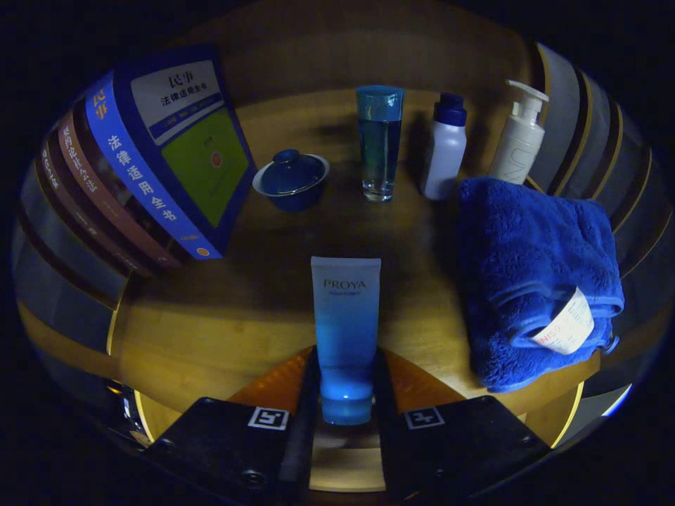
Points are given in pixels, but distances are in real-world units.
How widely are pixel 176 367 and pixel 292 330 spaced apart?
12.4 cm

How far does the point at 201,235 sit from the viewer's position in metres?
0.18

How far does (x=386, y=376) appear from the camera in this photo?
0.325 ft

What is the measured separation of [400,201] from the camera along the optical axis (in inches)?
8.73

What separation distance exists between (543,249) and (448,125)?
127 millimetres

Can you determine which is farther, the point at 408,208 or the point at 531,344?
the point at 408,208

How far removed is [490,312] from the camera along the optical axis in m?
0.11

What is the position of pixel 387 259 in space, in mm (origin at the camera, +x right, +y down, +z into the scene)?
(40, 6, 185)

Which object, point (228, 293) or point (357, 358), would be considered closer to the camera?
point (357, 358)

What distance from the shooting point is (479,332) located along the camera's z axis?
12.0cm

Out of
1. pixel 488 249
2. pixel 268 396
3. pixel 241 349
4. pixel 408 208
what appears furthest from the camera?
pixel 408 208

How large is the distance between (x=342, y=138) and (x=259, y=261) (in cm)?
19.1

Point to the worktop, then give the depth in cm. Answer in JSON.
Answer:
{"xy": [209, 330], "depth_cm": 16.1}

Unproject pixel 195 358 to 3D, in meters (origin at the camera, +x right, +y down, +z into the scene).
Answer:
(-0.121, 0.099, 0.147)

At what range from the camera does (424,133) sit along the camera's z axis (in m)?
0.22

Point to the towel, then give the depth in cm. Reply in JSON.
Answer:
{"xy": [533, 274], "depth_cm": 8.1}

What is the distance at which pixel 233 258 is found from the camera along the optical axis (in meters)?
0.20

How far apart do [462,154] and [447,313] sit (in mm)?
152

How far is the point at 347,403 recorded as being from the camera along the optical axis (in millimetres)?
105
